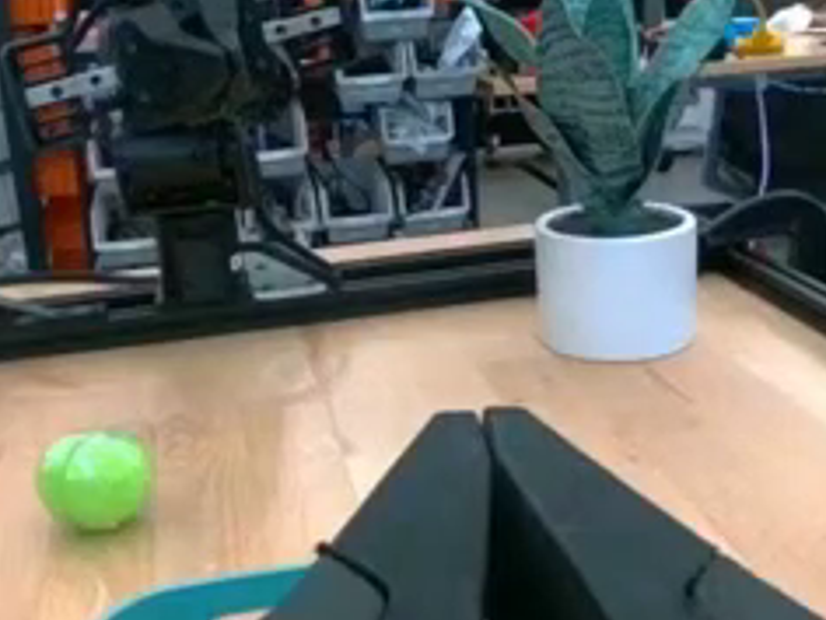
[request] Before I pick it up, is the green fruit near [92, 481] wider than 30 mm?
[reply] yes
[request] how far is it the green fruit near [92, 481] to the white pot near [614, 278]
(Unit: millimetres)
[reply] 315 mm
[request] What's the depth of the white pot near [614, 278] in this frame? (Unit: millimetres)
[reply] 649 mm
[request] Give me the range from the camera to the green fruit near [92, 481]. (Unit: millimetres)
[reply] 499 mm
